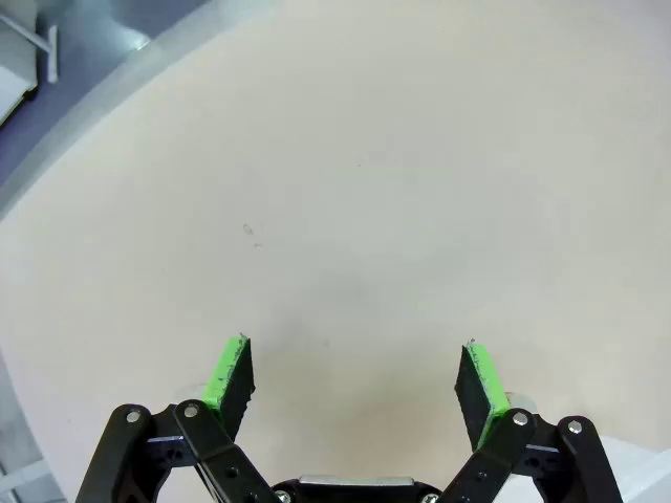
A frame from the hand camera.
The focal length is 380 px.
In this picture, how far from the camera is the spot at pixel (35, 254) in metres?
0.262 m
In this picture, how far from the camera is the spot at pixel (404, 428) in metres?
0.236 m
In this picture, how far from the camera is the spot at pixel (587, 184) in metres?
0.240 m
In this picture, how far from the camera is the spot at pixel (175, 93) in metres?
0.261 m
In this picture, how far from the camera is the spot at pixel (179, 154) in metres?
0.257 m
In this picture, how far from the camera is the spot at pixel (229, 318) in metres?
0.247 m
